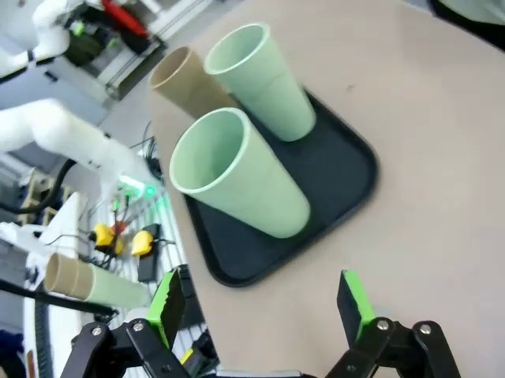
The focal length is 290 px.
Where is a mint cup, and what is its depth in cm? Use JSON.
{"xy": [216, 163], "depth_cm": 29.7}
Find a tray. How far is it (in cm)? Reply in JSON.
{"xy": [332, 164], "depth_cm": 35.0}
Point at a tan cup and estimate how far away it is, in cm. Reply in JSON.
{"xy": [179, 79], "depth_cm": 35.7}
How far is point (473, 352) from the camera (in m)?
0.18
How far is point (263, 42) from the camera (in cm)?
26.8
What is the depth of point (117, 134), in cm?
288.8
